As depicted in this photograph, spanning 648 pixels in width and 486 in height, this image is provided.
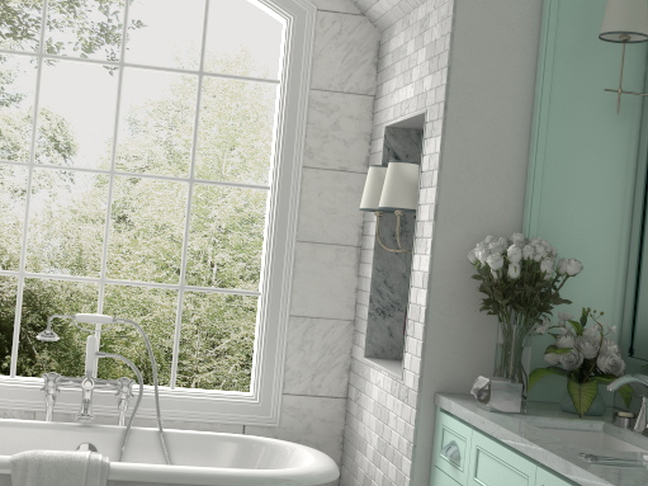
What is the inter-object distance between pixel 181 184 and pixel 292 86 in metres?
5.11

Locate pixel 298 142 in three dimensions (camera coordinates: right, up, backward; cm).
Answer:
(-13, 49, -549)

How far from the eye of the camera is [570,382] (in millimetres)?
4040

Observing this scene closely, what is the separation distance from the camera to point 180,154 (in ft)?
34.3

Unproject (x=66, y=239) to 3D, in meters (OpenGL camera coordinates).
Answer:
(-2.37, 0.04, -10.27)

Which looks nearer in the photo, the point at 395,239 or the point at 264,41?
the point at 395,239

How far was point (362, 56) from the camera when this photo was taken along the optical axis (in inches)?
218

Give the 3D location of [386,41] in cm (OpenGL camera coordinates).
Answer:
(30, 97, -544)

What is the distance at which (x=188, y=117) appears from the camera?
34.3 ft

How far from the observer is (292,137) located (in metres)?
5.49

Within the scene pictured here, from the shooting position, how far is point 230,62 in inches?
414

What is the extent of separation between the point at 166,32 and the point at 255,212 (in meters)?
1.87

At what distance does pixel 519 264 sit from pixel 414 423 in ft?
2.52

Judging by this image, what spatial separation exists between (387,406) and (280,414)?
2.83ft

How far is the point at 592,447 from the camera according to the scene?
4028mm

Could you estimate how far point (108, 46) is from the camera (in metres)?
10.3

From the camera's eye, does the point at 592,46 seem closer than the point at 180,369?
Yes

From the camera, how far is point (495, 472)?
3703mm

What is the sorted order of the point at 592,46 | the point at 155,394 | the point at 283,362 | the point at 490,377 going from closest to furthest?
the point at 490,377, the point at 592,46, the point at 155,394, the point at 283,362

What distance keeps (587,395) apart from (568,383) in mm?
75

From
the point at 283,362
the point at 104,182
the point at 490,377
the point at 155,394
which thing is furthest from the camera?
the point at 104,182

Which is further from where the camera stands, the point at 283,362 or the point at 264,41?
the point at 264,41

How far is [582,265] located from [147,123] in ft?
21.8
